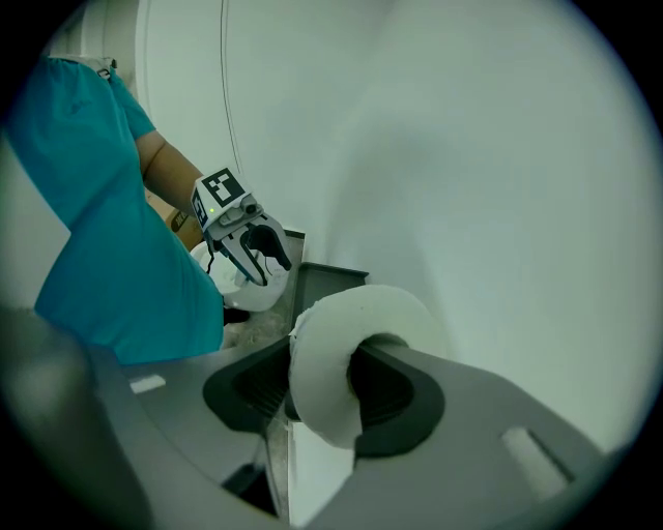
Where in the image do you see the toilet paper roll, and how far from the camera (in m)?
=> column 347, row 312, 0.09 m
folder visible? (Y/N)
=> N.
